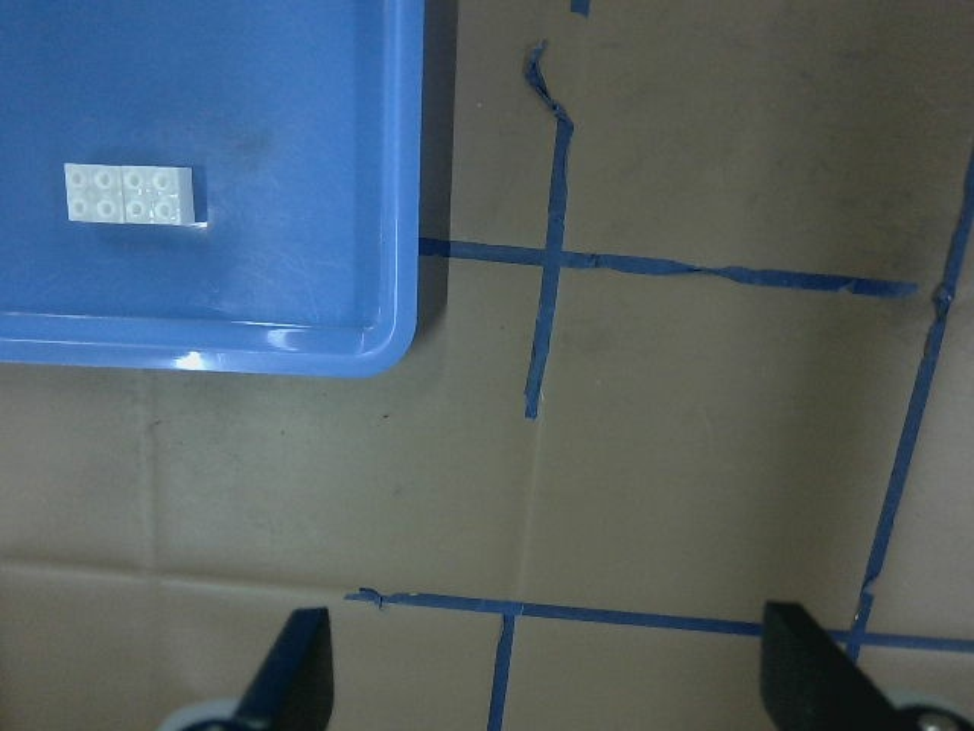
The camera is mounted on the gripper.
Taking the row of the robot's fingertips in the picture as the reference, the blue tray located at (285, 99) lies above it.
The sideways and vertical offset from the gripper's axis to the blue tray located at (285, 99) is 0.129 metres left and 0.181 metres up.
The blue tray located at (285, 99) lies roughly 0.345 metres from the fingertips.
